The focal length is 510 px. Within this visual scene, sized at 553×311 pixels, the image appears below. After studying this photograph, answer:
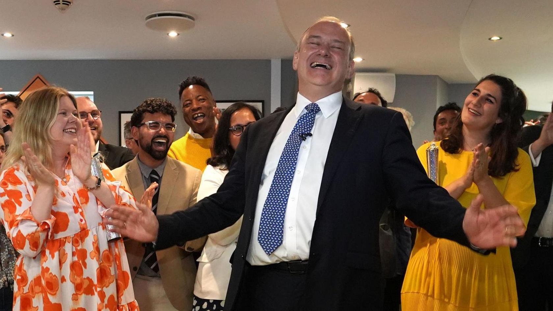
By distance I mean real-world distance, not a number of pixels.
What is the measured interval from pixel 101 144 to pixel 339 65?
2507mm

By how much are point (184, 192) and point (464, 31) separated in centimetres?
438

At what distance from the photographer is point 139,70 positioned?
27.8 feet

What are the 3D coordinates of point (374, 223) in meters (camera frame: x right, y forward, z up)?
(0.31, 1.62, -0.22)

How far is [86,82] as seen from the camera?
27.8ft

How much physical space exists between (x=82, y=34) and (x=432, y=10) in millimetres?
4475

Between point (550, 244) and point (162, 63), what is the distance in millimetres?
6816

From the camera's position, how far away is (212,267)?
2.56 meters

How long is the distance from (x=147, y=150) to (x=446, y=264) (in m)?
1.69

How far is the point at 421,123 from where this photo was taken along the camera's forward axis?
8.64 metres

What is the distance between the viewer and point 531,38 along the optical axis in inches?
225

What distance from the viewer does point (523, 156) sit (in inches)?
100

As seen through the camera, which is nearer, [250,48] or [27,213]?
[27,213]

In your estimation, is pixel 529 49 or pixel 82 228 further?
pixel 529 49

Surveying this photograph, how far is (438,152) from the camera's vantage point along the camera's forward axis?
2633 mm

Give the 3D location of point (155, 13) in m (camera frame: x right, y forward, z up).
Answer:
(-1.39, 5.82, 1.63)

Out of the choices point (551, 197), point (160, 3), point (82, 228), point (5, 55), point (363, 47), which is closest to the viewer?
point (82, 228)

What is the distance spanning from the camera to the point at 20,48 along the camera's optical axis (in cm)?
762

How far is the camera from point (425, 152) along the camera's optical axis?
8.82 ft

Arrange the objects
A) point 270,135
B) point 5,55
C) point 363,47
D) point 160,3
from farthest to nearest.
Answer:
point 5,55, point 363,47, point 160,3, point 270,135

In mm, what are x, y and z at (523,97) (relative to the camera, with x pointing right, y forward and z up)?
(1350, 2770, 320)

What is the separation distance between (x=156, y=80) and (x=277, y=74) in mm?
2018
